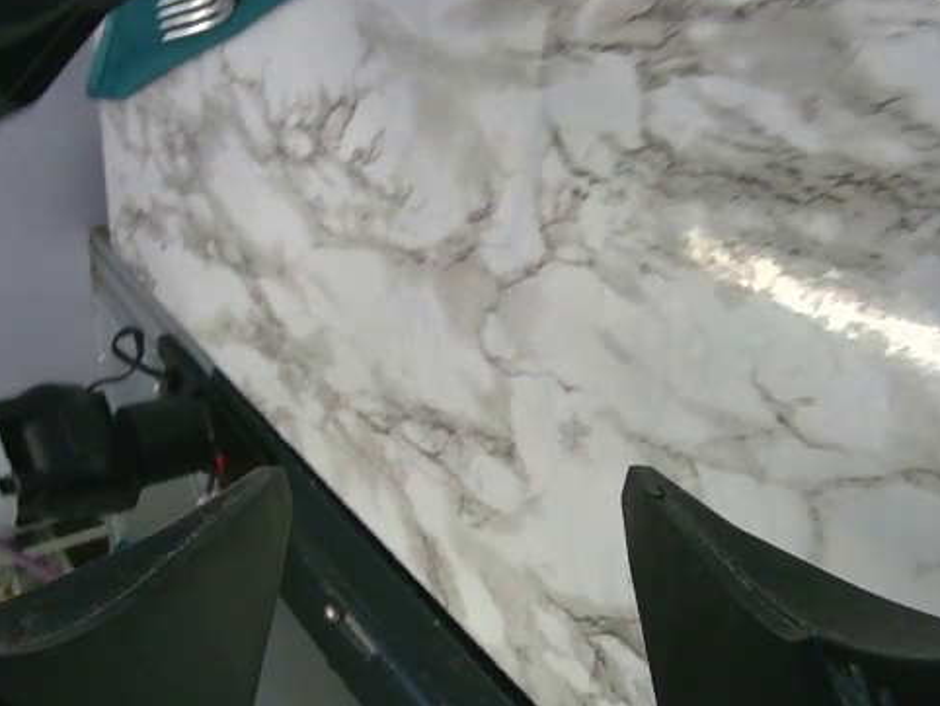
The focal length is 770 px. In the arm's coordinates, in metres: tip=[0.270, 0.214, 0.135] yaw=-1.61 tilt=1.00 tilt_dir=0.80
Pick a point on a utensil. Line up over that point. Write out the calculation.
Utensil: at (192, 10)
Going straight down, the gripper lands at: (777, 375)
Error right in the image ≈ -0.365 m
Error up in the image ≈ 0.153 m
Image right, in the arm's axes = (cos(yaw), sin(yaw)) = (cos(-1.61), sin(-1.61)) = (-0.039, -0.999)
Image up, in the arm's axes = (-sin(yaw), cos(yaw)) = (0.999, -0.039)
Move = error right · image right + error up · image up = -0.365 · (-0.039, -0.999) + 0.153 · (0.999, -0.039) = (0.167, 0.359) m
New position = tip + move = (0.270, 0.214) + (0.167, 0.359) = (0.437, 0.573) m
Distance to move = √(0.167² + 0.359²) = 0.396 m
Lined up to begin with (within 0.02 m)? 0.396 ≥ 0.02, so no
